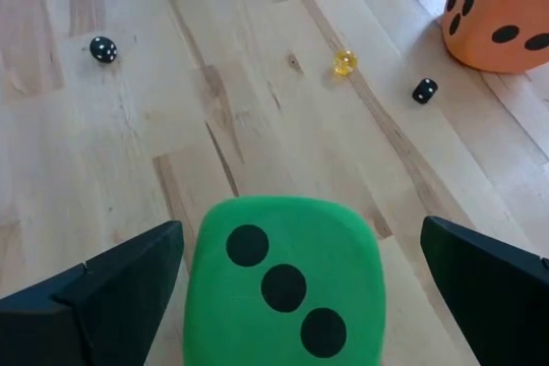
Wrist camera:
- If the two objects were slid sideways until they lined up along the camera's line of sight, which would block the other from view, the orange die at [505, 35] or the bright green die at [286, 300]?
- the bright green die
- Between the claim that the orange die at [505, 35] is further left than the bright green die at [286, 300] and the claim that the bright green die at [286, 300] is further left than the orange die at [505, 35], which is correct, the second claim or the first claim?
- the second claim
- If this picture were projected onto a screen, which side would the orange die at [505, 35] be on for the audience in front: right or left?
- right
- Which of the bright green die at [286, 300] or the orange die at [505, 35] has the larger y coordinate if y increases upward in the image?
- the orange die
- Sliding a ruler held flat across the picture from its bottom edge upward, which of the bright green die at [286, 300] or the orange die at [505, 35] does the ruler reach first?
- the bright green die
